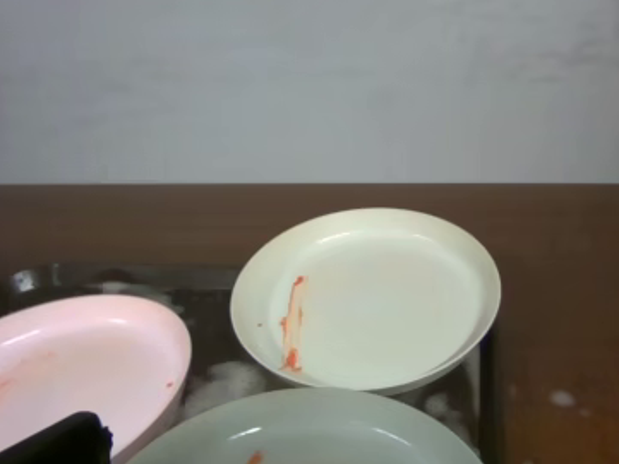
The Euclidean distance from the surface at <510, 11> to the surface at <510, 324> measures 31 cm.
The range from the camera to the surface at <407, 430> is 29 cm.
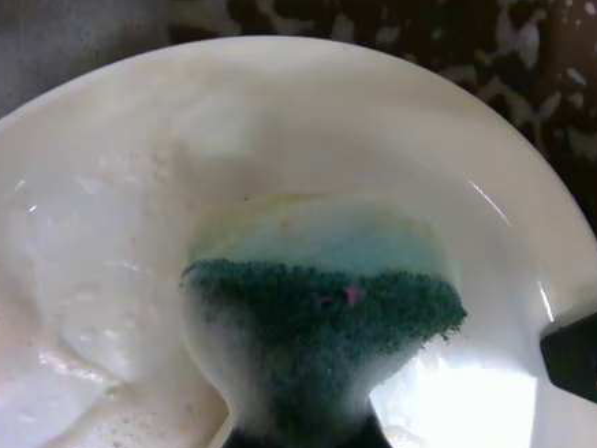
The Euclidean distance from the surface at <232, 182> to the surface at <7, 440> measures 8 cm.
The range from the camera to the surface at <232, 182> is 12 cm.
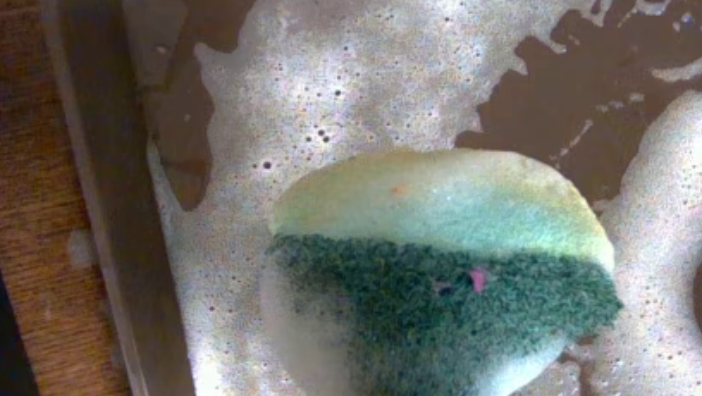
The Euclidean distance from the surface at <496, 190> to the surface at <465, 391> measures 3 cm.
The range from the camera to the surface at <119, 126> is 16 cm.
